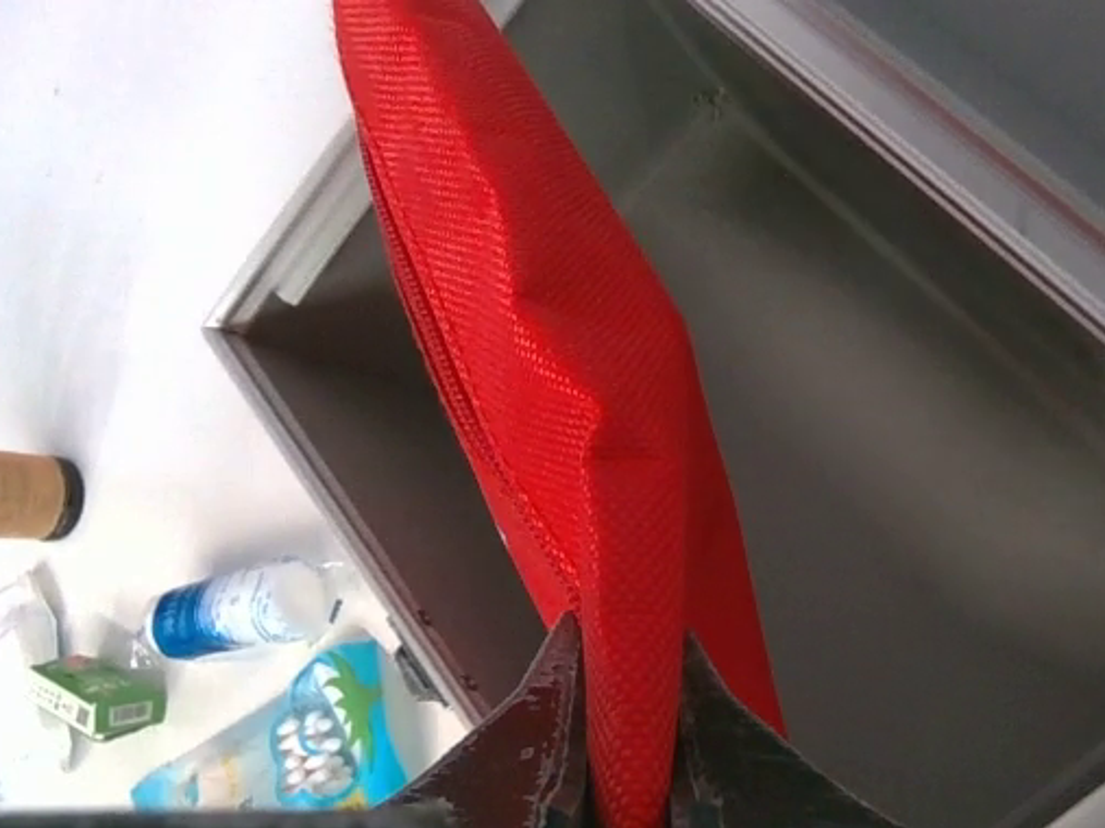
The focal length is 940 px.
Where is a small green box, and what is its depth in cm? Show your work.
Location: (88, 691)
Edge pixels: (79, 730), (111, 666)
Size in the image = √((111 − 79)² + (730 − 666)²) = 72 px
Actual size ≈ 3.4 cm
Distance from the camera = focal length × actual size ÷ size in the image = 940 × 3.4 ÷ 72 = 44.4 cm
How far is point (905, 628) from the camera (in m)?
0.290
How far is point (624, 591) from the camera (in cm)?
10.1
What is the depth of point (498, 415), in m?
0.124
